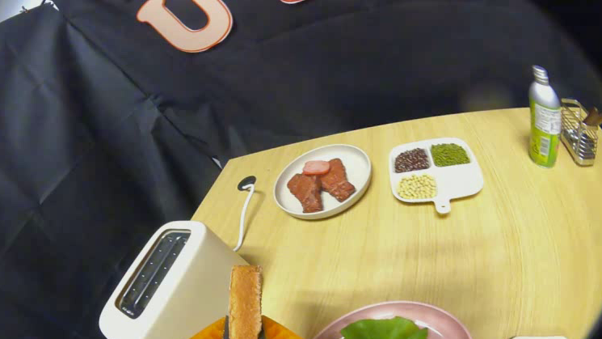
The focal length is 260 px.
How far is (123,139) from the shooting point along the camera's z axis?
0.864 meters

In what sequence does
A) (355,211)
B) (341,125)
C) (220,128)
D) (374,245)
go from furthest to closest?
(220,128) > (341,125) > (355,211) > (374,245)

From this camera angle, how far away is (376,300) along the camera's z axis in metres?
0.294

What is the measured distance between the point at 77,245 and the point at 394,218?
944 mm

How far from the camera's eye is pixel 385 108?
2.353 feet

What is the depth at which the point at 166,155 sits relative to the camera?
969 mm

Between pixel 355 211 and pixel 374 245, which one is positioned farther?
pixel 355 211

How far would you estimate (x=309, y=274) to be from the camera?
0.373 m

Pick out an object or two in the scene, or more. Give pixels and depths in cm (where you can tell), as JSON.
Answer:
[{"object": "white toaster", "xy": [169, 290], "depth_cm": 23.2}, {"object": "green bottle", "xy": [545, 118]}, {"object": "wire holder", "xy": [578, 132]}]

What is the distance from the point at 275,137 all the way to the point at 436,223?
28.22 inches

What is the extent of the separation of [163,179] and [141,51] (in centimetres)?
59.7

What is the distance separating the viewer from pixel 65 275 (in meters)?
0.543

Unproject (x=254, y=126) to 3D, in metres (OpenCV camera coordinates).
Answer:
(-0.163, -0.184, 0.961)

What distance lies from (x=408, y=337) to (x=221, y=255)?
26.2 cm

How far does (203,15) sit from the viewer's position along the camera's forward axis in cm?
62.2

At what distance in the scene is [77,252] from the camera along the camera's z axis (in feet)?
2.028

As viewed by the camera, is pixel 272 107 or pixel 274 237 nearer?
pixel 274 237

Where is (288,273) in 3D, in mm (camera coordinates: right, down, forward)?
(-14, 186, 389)
